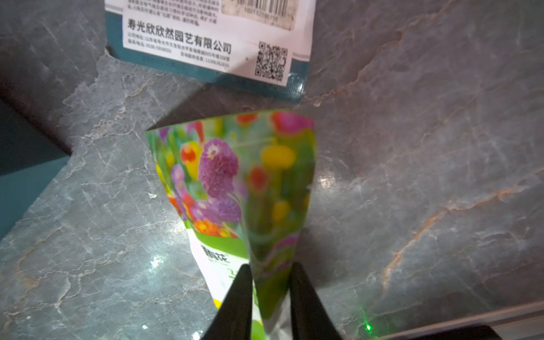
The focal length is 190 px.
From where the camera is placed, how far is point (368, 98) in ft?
0.393

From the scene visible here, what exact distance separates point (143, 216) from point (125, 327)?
0.369ft

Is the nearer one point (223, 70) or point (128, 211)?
point (223, 70)

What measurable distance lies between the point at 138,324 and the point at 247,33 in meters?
0.239

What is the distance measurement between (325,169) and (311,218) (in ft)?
0.121

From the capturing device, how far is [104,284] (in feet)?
0.523

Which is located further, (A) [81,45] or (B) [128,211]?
(B) [128,211]

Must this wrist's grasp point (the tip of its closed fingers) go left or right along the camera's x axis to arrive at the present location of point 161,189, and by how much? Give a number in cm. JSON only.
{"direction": "left", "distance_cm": 7.7}

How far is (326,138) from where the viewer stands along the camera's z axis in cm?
12.7

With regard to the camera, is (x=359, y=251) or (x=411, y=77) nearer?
(x=411, y=77)

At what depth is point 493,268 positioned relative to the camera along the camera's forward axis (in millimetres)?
157

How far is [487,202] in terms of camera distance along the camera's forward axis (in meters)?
0.140

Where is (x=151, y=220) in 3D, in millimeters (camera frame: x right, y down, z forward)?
(-88, 37, 143)

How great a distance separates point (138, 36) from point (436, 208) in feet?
0.734

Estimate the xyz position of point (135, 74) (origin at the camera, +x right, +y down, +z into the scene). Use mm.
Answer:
(-81, -52, 115)

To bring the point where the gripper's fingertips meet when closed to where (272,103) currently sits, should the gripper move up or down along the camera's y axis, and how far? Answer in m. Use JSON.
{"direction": "up", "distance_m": 0.088}

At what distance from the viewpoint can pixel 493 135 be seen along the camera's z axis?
126mm

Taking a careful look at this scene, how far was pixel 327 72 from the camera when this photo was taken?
0.378 feet

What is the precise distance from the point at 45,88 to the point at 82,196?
0.223ft

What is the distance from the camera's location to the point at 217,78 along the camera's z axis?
4.52 inches

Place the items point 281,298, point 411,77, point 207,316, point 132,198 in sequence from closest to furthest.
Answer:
point 281,298
point 411,77
point 132,198
point 207,316

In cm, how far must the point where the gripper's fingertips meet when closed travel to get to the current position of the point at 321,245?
6.9

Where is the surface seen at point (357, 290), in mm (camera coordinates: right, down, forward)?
(76, 99, 164)

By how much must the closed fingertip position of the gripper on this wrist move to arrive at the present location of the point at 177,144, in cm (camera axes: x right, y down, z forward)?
(-5.0, -6.2, 0.9)

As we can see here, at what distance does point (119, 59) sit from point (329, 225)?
0.172 metres

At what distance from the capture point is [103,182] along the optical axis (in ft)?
0.439

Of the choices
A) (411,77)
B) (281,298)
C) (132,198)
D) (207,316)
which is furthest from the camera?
(207,316)
